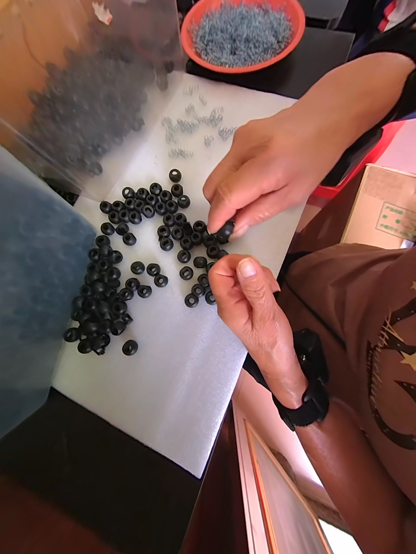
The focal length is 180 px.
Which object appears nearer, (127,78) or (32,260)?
(32,260)

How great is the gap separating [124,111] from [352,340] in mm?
524

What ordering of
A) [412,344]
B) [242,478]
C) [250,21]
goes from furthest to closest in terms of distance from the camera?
[242,478], [250,21], [412,344]

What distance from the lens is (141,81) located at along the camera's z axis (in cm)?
33.4

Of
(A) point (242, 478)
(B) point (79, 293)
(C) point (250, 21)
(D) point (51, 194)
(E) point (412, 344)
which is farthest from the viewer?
(A) point (242, 478)

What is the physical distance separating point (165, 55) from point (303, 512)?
2.04 m

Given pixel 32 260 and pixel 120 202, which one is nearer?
pixel 32 260

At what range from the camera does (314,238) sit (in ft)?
2.67

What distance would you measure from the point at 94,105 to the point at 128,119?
6.8cm

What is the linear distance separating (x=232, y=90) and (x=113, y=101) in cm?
21.6

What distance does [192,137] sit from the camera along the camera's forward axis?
30.4 centimetres

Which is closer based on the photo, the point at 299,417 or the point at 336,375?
the point at 299,417

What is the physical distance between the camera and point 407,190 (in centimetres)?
64.9

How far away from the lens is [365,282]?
11.06 inches

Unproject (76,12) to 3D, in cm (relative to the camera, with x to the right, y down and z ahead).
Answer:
(-25.1, -50.2, 33.7)

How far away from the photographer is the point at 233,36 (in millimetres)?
338

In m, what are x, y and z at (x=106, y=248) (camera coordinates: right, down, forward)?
(-0.155, -0.043, 0.272)

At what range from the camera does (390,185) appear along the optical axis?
2.131ft

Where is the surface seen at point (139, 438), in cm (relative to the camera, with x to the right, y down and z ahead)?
(-10.0, 23.6, 26.0)

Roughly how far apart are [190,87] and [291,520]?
169.5cm

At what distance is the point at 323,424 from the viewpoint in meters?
0.20

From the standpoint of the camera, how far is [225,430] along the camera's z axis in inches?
39.61

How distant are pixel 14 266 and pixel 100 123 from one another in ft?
0.95
